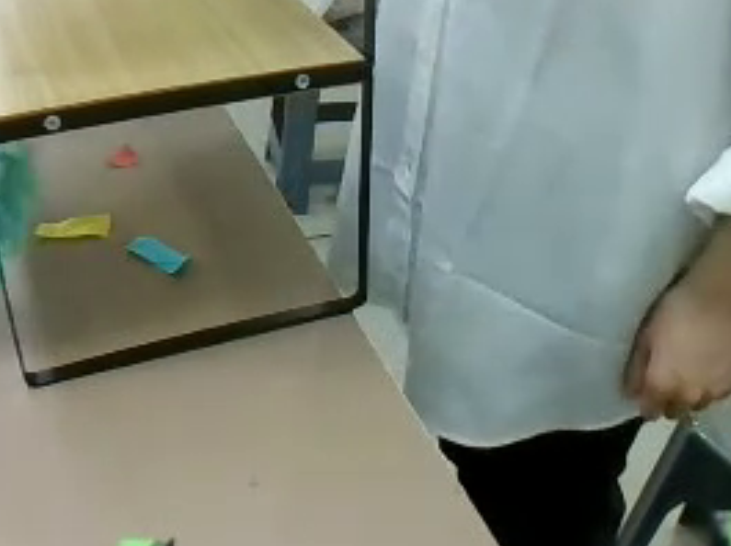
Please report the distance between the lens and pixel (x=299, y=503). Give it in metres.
0.474

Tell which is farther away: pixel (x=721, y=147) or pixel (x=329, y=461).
pixel (x=721, y=147)

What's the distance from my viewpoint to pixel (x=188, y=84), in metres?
0.483

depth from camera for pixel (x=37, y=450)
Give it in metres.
0.493

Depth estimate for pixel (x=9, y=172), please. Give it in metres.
0.526

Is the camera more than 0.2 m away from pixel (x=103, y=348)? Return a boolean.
true

